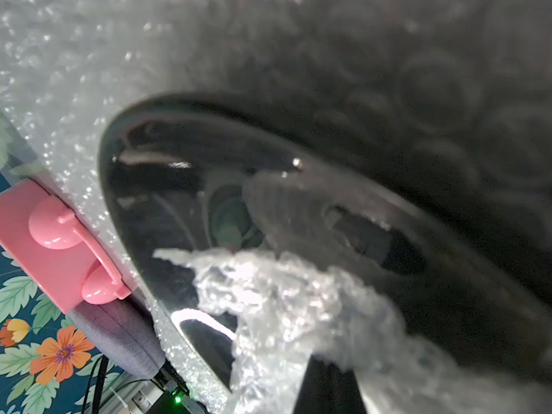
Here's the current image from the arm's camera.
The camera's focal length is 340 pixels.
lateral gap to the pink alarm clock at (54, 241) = left by 19 centimeters
